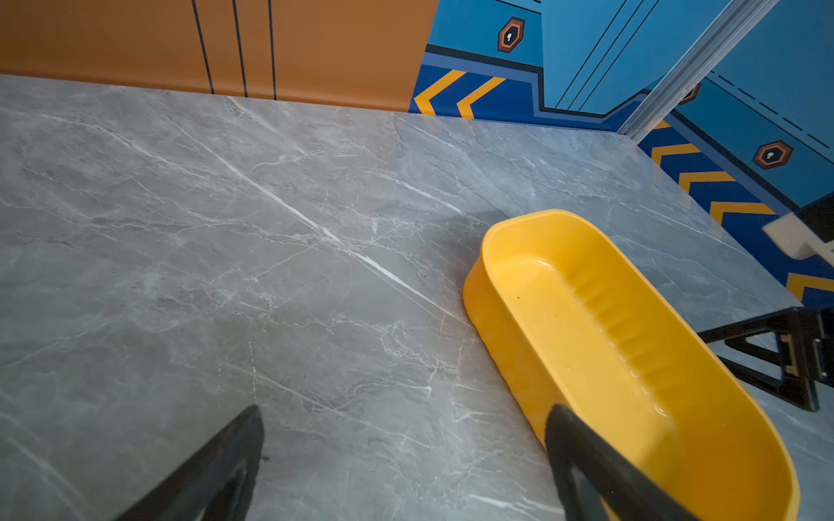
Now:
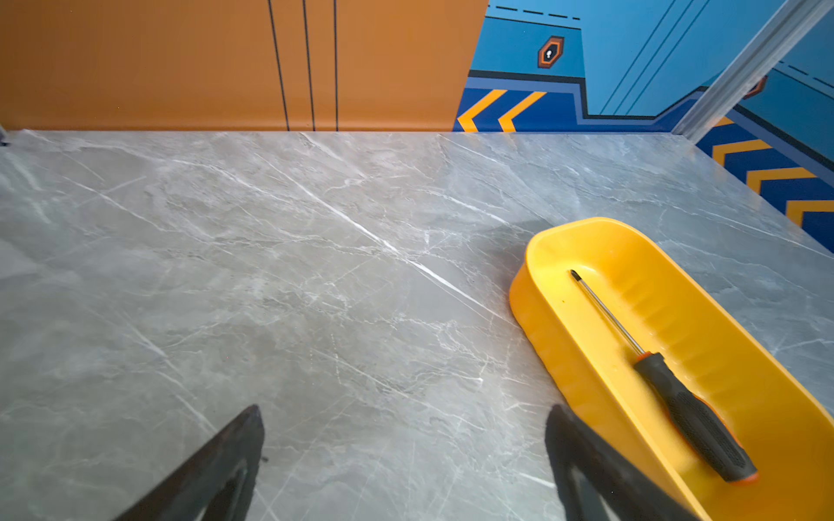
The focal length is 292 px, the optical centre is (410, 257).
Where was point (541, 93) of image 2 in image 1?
[500, 79]
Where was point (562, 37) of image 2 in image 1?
[523, 19]
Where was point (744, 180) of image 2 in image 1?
[677, 181]
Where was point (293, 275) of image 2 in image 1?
[202, 267]
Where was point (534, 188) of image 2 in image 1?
[491, 177]
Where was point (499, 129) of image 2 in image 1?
[457, 114]
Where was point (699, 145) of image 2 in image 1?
[640, 145]
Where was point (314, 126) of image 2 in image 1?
[246, 92]
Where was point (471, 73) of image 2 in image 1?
[429, 48]
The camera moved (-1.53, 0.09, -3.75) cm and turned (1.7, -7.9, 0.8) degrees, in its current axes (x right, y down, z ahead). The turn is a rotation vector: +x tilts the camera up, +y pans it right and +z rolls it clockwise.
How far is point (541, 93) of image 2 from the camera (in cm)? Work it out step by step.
Match in image 1: (500, 79)
Lens distortion: small, but non-square pixels can throw off triangulation
Depth by eye ≈ 52.8 cm
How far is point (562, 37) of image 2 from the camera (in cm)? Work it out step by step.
Match in image 1: (523, 19)
Lens distortion: small, but non-square pixels can throw off triangulation
Depth by eye ≈ 46.2 cm
